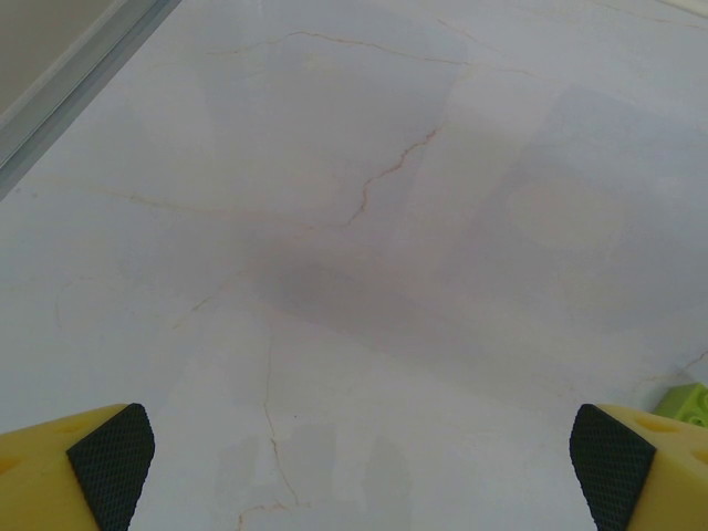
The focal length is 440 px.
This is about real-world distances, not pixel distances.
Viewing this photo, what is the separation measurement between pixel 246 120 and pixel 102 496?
24.1 centimetres

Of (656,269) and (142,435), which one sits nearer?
(142,435)

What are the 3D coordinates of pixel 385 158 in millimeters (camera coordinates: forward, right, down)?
(276, 20, -67)

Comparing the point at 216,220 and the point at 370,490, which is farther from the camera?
the point at 216,220

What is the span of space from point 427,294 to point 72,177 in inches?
8.43

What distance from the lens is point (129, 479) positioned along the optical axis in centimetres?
8.7

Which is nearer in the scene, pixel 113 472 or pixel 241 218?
pixel 113 472

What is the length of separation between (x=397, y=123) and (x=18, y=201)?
22.9 cm

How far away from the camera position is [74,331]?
0.706 ft

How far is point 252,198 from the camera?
255 mm

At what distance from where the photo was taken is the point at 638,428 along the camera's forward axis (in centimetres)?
7.7

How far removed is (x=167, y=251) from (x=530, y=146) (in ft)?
0.78

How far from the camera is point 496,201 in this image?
0.890 ft

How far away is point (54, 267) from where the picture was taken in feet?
0.74

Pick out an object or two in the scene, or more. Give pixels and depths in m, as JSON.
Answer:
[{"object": "green brick", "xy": [691, 401], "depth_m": 0.214}]

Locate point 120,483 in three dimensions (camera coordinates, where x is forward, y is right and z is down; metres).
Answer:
(0.083, -0.045, 0.042)

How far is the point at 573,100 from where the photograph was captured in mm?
313

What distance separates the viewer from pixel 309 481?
0.20 m
